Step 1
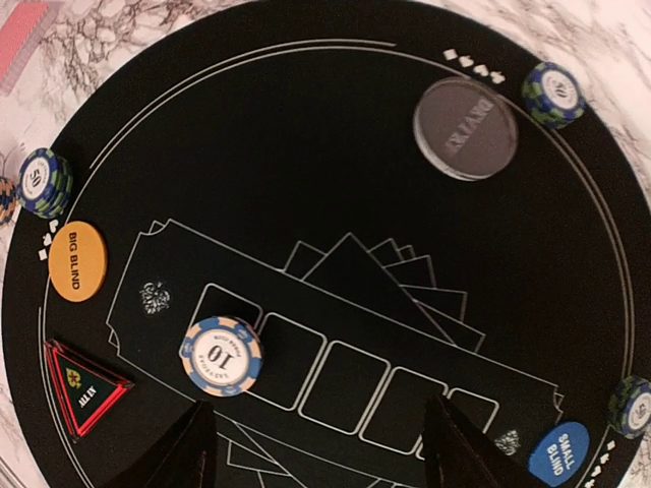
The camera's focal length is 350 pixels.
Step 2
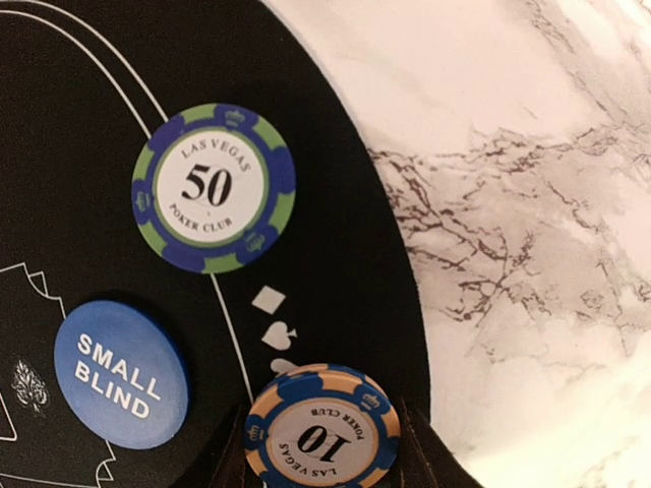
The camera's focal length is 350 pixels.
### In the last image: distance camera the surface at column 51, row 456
approx. 90 millimeters

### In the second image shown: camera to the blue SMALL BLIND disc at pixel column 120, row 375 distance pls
approx. 88 millimeters

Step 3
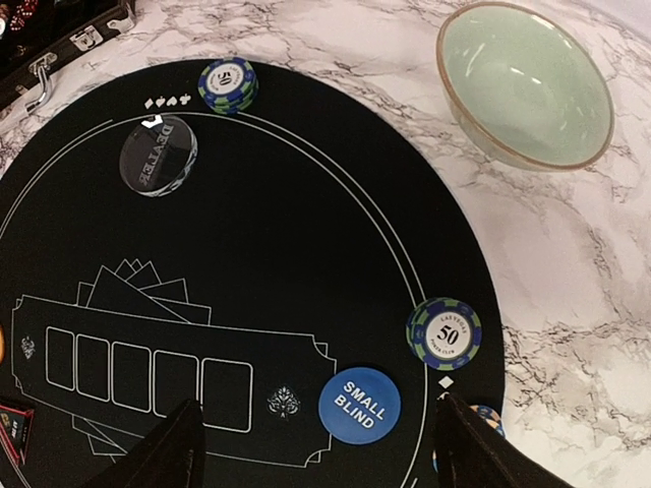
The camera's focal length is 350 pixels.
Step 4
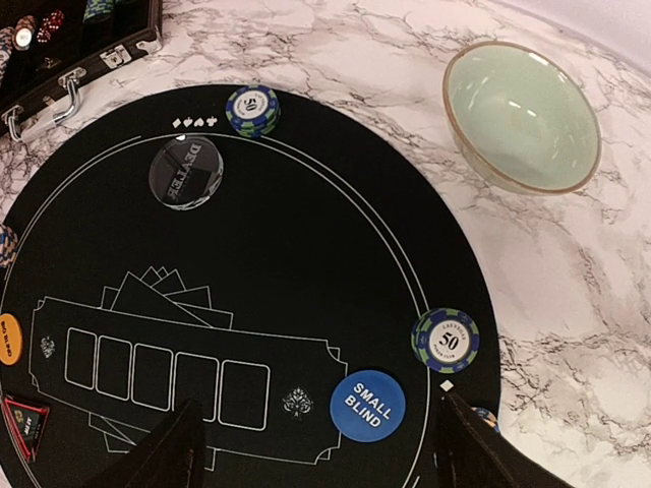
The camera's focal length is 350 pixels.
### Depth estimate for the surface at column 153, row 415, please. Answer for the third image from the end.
approx. 88 millimeters

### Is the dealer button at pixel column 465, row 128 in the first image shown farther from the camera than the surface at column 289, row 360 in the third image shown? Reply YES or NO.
NO

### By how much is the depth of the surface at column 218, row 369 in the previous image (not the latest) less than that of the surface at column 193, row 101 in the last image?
73 millimeters

